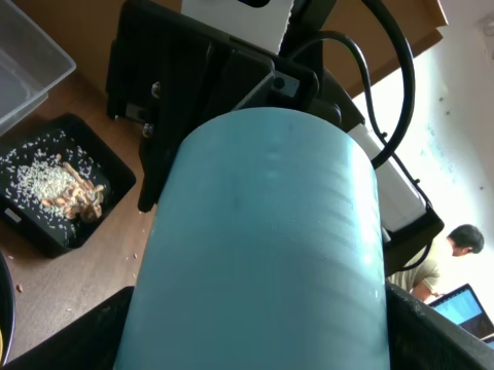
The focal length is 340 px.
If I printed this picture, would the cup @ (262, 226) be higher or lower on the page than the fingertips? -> higher
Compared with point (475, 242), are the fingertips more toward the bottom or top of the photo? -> bottom
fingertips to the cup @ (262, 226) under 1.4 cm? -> no
